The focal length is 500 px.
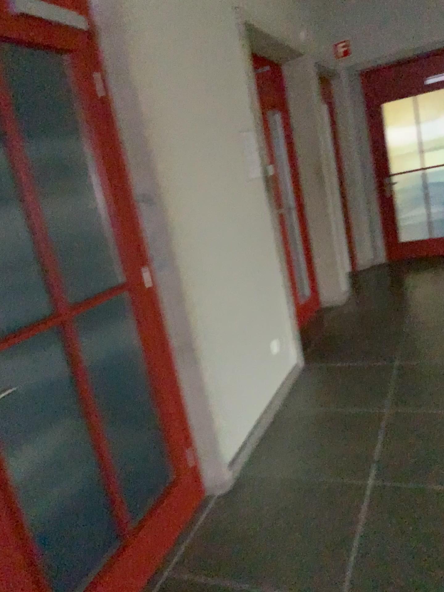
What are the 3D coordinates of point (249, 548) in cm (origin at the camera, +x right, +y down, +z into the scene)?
(12, 103, 198)

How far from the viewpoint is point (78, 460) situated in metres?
1.70

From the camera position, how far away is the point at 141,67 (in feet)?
6.96

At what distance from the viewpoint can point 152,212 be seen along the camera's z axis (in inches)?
83.2

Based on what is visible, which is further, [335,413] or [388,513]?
[335,413]

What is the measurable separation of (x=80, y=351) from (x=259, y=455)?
4.37ft

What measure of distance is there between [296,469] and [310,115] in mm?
3463

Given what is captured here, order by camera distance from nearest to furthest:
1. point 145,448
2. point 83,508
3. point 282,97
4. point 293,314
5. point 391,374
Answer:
1. point 83,508
2. point 145,448
3. point 391,374
4. point 293,314
5. point 282,97

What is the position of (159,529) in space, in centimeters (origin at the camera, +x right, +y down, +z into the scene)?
(-26, 100, 207)

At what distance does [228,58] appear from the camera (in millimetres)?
3080

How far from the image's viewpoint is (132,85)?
2.02m

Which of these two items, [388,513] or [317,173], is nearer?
[388,513]

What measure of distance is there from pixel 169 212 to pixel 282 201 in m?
2.60

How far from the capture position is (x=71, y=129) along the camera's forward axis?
2033mm

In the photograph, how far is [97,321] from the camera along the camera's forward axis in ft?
6.17

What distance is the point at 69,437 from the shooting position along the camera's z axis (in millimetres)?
1674

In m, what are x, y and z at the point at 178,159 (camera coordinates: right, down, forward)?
(-0.21, -0.62, 2.38)

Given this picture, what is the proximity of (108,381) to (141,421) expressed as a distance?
10.1 inches

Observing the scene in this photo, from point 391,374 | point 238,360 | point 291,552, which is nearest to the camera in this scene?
point 291,552

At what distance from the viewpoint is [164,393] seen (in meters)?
2.17

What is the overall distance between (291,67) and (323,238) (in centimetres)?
162

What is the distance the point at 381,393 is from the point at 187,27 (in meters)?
2.35
